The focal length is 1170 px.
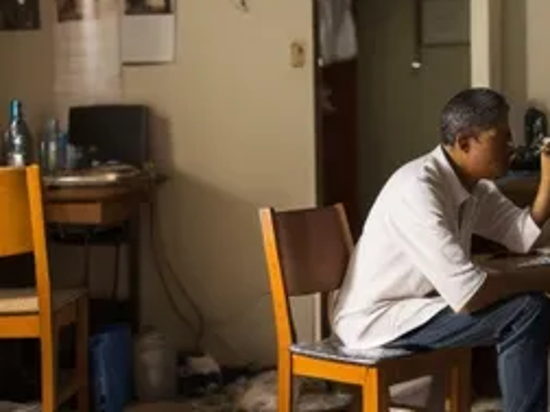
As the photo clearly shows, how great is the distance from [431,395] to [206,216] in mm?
1677

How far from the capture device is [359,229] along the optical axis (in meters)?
5.79

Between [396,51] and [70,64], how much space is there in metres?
1.93

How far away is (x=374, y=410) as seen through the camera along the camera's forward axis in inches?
113

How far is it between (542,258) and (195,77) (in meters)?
2.05

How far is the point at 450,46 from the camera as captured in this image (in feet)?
19.6

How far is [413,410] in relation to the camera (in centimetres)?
326

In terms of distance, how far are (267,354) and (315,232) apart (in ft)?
5.19

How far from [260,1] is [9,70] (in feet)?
3.49

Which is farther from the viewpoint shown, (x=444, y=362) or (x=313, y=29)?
(x=313, y=29)

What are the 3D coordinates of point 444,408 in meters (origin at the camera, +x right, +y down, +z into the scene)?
(0.48, 0.58, 3.27)

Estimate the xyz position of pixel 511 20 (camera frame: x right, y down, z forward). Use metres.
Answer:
(0.91, -0.72, 4.45)

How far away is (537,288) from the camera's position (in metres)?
2.95

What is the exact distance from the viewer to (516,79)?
14.6 feet

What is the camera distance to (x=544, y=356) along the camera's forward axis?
298cm

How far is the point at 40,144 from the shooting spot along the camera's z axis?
15.6 ft

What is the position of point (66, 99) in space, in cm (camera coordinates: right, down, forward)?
(-83, -43, 477)

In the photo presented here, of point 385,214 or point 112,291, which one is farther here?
point 112,291

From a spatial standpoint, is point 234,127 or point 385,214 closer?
point 385,214

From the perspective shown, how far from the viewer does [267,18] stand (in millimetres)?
4605

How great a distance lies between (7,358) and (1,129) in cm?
112
